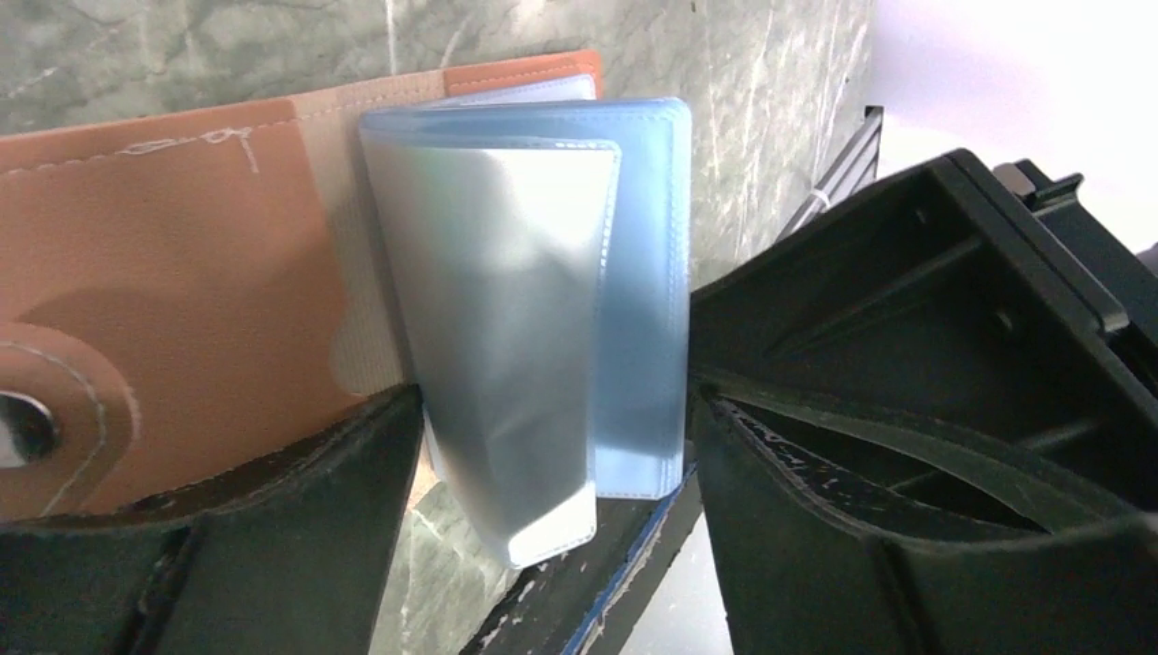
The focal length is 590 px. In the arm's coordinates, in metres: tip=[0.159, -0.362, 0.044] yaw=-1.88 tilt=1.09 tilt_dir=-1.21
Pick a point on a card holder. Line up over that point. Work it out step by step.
Card holder: at (641, 330)
Spot straight below the gripper: (553, 400)
Offset right in the picture ~ -0.001 m
Offset up in the picture ~ 0.023 m
Picture right, in the arm's axes = (cos(yaw), sin(yaw)) = (cos(-1.88), sin(-1.88)) = (-0.304, -0.953)
Picture up, in the arm's axes = (-sin(yaw), cos(yaw)) = (0.953, -0.304)
Move = offset right * picture right + offset up * picture up = -0.001 * (-0.304, -0.953) + 0.023 * (0.953, -0.304) = (0.022, -0.006) m
Goal = tip + move = (0.159, -0.362) + (0.022, -0.006) = (0.181, -0.368) m
Distance to move = sqrt(0.022**2 + (-0.006)**2) = 0.023 m
Already lined up (within 0.02 m)? 0.023 >= 0.02, so no
